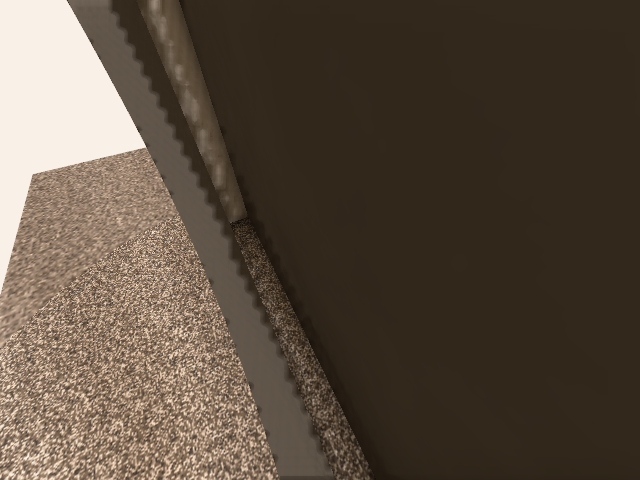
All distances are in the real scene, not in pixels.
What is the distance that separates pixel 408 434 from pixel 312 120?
371 millimetres

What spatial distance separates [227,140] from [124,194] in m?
0.967

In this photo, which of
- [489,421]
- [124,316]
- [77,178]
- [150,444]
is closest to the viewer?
[489,421]

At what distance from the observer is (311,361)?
0.888m

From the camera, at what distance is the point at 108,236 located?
1226 millimetres

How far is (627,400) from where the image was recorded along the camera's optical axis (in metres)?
0.085

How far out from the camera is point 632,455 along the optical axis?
0.090 meters

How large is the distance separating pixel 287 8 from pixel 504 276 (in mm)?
230

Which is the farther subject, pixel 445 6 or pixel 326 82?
pixel 326 82

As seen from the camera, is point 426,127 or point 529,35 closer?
point 529,35

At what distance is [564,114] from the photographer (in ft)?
0.237

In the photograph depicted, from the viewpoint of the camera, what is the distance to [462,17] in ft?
0.282

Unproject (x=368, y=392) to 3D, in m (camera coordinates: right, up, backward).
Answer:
(0.079, -0.248, -0.404)

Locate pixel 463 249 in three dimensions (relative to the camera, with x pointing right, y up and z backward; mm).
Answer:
(71, -5, -123)

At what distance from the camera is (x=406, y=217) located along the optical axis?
15.3 centimetres

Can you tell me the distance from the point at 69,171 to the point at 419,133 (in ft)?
7.099

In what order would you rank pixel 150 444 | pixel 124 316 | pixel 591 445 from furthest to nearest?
pixel 124 316, pixel 150 444, pixel 591 445

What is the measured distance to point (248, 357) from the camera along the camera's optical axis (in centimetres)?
2.2

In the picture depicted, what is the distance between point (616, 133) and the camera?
65 millimetres

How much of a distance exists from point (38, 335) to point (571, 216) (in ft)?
4.825

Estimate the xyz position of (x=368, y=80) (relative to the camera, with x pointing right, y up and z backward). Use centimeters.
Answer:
(2.7, 8.9, -13.8)

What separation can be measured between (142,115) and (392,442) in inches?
19.92

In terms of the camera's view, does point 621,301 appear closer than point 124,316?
Yes
